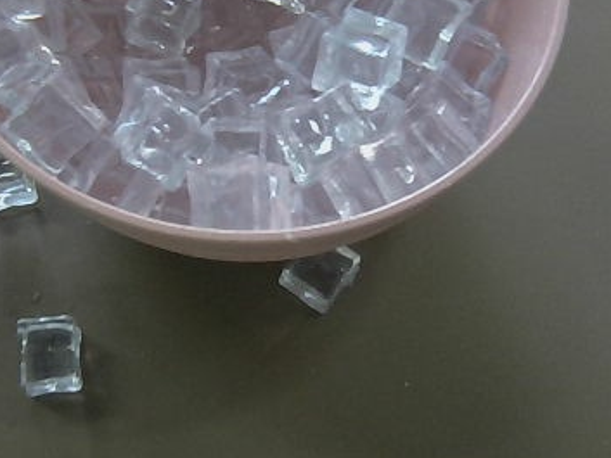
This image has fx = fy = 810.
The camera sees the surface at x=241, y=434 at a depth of 276 mm.
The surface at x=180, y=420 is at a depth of 276 mm.
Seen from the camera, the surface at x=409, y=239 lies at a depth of 311 mm.
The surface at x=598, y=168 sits 330 mm from the camera.
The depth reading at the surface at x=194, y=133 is 263 mm.
